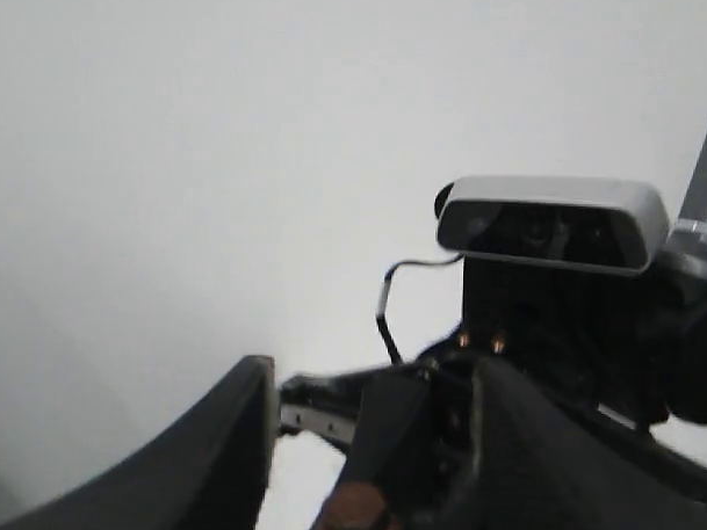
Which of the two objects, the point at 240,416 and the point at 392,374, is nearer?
the point at 240,416

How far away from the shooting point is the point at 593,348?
197 mm

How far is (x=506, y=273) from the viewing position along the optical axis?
0.652ft

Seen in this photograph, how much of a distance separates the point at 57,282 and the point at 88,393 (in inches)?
7.69

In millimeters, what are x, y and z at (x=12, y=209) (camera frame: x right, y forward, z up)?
(-524, 893, 86)

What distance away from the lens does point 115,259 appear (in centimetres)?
86.4

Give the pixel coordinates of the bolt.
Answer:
(353, 522)

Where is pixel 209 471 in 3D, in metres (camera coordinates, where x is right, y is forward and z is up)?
(-0.020, 0.081, -0.028)

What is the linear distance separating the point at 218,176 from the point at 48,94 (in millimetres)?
278

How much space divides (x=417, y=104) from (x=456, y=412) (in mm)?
538

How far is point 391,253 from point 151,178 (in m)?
0.355

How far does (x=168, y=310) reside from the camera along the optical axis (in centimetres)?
86.6

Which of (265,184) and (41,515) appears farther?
(265,184)

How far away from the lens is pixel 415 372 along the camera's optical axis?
0.189m

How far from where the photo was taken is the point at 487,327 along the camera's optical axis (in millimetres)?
200

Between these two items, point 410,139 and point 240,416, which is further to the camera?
point 410,139

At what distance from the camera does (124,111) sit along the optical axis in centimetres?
78.2

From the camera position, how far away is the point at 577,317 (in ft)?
0.647
